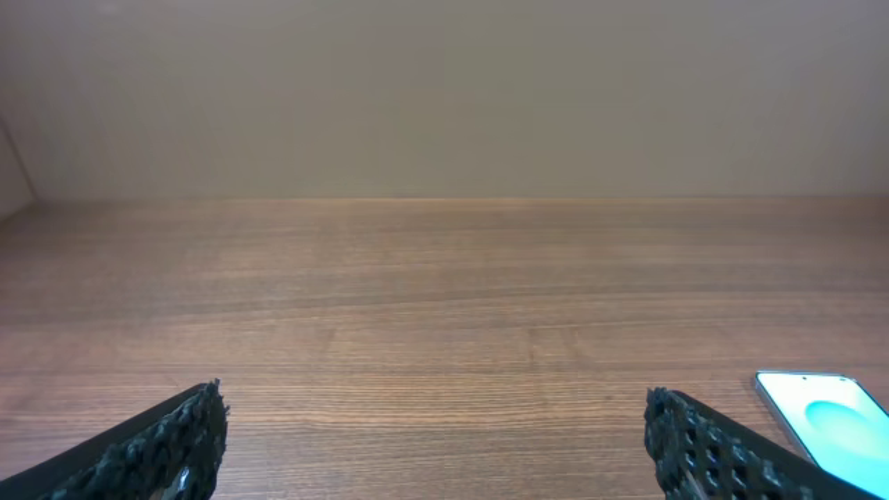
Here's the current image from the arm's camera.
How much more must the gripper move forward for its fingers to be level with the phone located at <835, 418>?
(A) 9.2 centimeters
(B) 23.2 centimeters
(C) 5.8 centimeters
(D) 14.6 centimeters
D
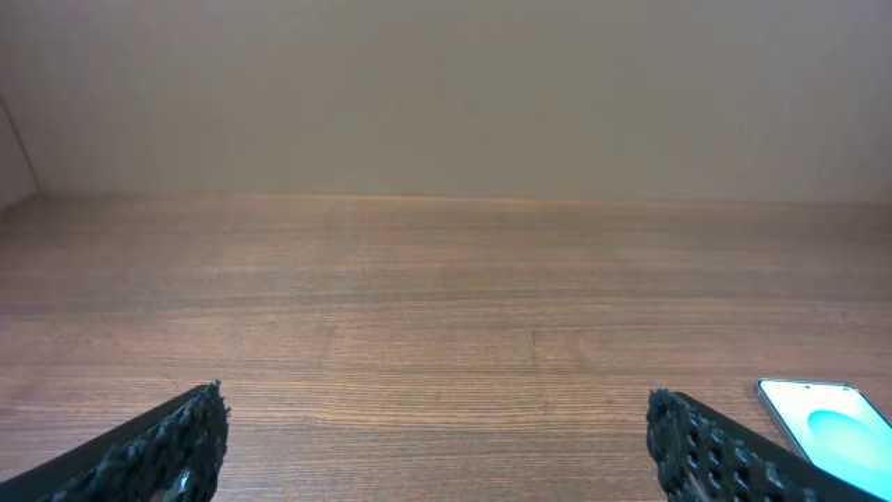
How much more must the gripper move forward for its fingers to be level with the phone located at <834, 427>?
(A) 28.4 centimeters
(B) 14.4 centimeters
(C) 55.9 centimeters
B
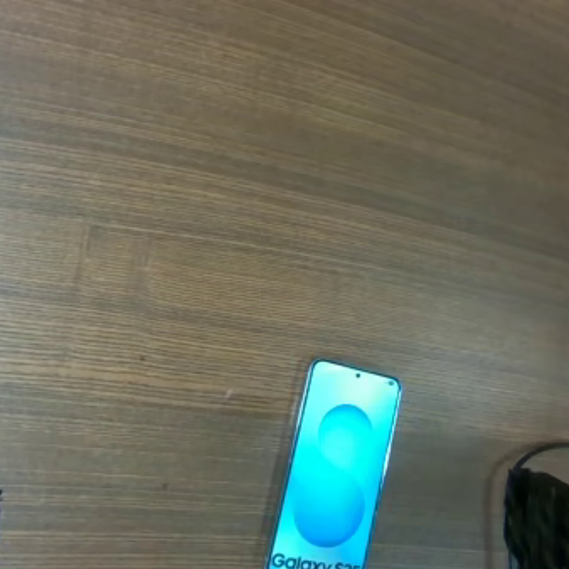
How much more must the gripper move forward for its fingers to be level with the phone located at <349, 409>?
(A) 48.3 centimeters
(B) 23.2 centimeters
B
